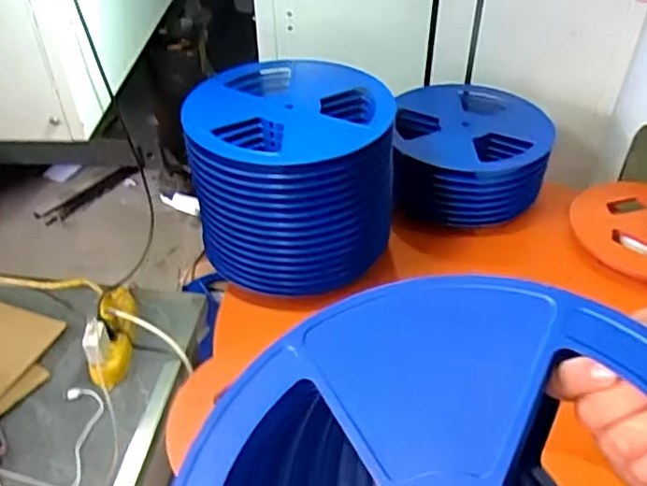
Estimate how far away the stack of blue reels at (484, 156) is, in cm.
122.9
